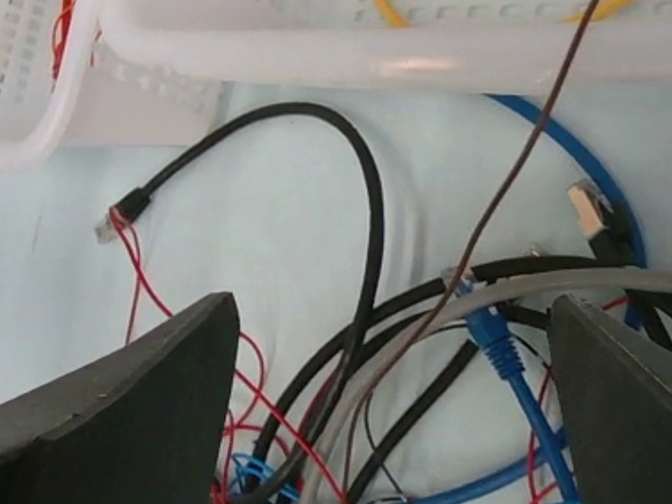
### Distance from camera to the spot at <660, 221>: does it exceed 17 cm? Yes or no?
yes

### Guess how far the spot at <128, 103> is from the lens. Use a full sentence.
The spot at <128, 103> lies at roughly 32 cm from the camera.

### Work out how far the spot at <228, 361> is from the camera's viewpoint. Use a full sentence.
As far as I can tell, the spot at <228, 361> is 14 cm from the camera.

### Let me know whether the spot at <479, 347> is farther from the camera than 58 cm. Yes or no?
no

### which one closer to camera, the spot at <192, 90> or the spot at <610, 397>? Use a full sentence.
Between the spot at <610, 397> and the spot at <192, 90>, the nearer to the camera turns out to be the spot at <610, 397>.

### How far does the camera sit from the spot at <115, 503>? Use a full sentence.
The spot at <115, 503> lies at roughly 9 cm from the camera.

